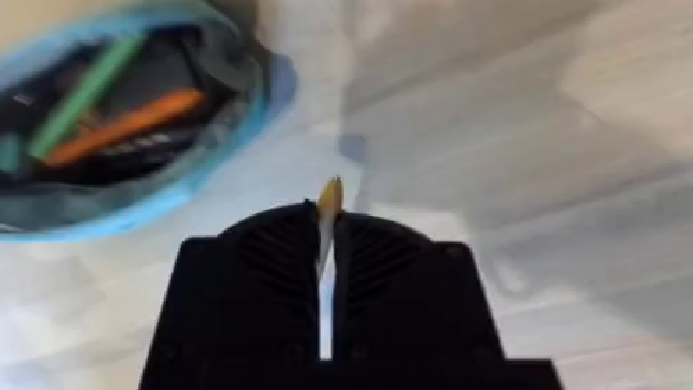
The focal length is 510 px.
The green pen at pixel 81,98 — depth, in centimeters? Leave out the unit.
27.8
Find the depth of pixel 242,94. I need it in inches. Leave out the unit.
9.6
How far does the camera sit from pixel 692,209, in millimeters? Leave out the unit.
271
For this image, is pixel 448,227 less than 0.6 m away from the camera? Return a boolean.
True
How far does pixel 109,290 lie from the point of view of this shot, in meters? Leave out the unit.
0.385
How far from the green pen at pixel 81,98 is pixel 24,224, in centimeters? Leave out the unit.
7.7
